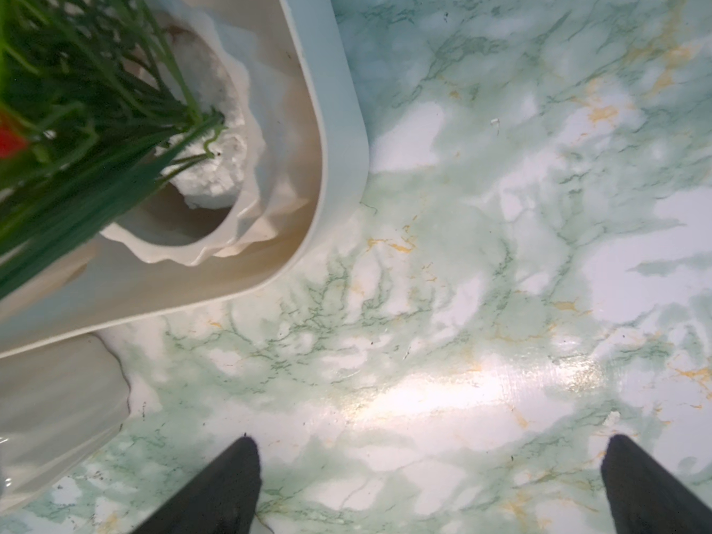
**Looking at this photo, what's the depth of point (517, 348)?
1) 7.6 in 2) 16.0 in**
1) 7.6 in

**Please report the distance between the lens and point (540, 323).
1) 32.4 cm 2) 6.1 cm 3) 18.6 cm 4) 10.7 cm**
3) 18.6 cm

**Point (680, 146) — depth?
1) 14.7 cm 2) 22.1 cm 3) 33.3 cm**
1) 14.7 cm

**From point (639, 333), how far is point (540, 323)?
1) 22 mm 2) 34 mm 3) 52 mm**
3) 52 mm

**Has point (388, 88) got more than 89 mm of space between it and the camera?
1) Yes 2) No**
1) Yes

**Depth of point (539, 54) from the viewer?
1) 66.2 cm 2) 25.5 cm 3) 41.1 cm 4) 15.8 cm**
4) 15.8 cm

